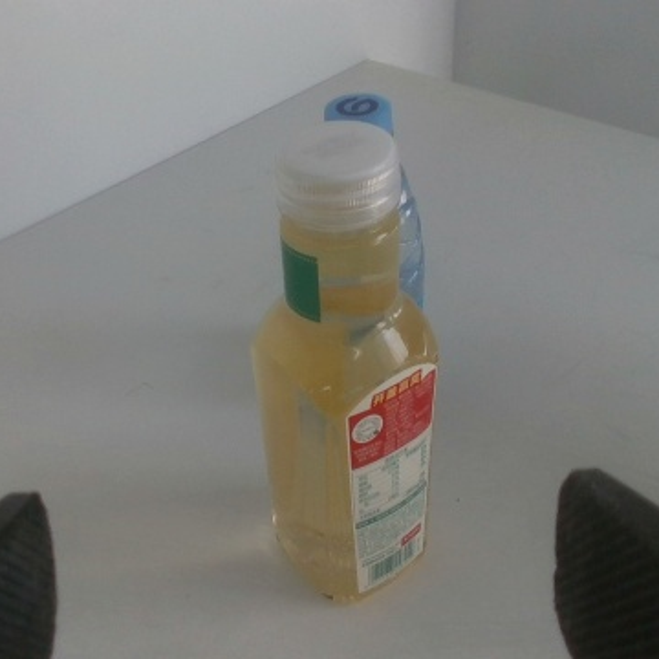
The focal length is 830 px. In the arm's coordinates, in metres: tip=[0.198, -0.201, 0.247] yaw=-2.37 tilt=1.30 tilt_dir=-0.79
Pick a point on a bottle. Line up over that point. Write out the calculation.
Bottle: at (345, 345)
Where the gripper would land: below the picture
Gap right in the picture ≈ 0.014 m
Gap up in the picture ≈ 0.140 m
Picture right, in the arm's axes = (cos(yaw), sin(yaw)) = (cos(-2.37), sin(-2.37)) = (-0.717, -0.697)
Picture up, in the arm's axes = (-sin(yaw), cos(yaw)) = (0.697, -0.717)
Move = gap right × picture right + gap up × picture up = 0.014 × (-0.717, -0.697) + 0.140 × (0.697, -0.717) = (0.088, -0.110) m
Target = tip + move = (0.198, -0.201) + (0.088, -0.110) = (0.286, -0.311) m
Length of the move = √(0.088² + (-0.110)²) = 0.141 m
Already lined up (within 0.02 m)? 0.141 ≥ 0.02, so no
